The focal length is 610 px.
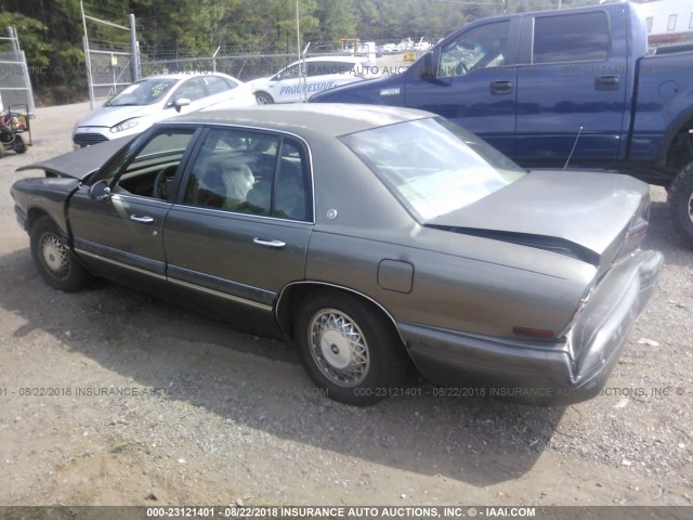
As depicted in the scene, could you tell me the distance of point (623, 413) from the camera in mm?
3301

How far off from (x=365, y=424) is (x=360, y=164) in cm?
141

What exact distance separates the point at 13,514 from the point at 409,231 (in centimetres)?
226

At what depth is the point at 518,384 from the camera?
2.78 meters

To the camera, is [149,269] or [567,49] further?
[567,49]

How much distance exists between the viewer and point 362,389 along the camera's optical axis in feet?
10.9

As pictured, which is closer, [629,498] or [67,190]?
[629,498]

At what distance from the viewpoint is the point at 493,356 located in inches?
109

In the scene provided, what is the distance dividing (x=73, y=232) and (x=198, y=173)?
4.84 ft

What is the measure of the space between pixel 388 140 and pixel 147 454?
87.1 inches

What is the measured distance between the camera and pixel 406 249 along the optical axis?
117 inches

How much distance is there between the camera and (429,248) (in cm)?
294

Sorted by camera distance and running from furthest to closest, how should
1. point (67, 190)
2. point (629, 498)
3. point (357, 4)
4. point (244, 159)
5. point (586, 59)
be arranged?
point (357, 4) > point (586, 59) > point (67, 190) > point (244, 159) > point (629, 498)

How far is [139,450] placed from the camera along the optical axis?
318 cm

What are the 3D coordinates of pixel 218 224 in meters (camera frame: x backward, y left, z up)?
(-3.72, 0.78, 0.21)

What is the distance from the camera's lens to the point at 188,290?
4.00 m

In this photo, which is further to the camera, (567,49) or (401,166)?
(567,49)

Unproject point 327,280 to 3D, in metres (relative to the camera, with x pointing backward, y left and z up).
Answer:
(-3.21, 0.10, -0.11)

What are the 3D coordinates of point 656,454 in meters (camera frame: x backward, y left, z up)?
(-2.97, -1.51, -0.95)

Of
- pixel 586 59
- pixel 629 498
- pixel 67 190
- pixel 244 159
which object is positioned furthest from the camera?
pixel 586 59

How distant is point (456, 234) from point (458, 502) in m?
1.23

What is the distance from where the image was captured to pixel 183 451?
10.3ft

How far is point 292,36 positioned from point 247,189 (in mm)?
41231
